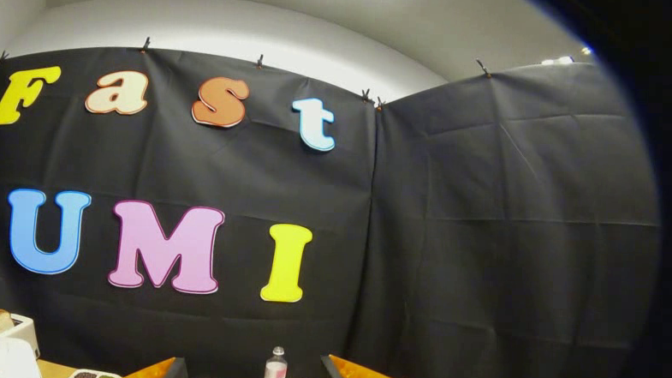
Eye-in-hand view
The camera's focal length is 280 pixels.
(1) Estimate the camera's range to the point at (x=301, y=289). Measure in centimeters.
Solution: Its depth is about 90.6 centimeters.
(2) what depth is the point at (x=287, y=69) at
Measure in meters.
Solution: Depth: 1.265 meters.
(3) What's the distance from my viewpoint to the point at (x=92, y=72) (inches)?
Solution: I'd say 24.9 inches.
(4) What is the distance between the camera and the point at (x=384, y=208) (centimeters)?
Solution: The point at (x=384, y=208) sits about 117.6 centimeters away.
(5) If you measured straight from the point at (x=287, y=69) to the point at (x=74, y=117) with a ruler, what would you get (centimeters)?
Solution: It comes to 99.6 centimeters.
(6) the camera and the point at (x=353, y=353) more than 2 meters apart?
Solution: no
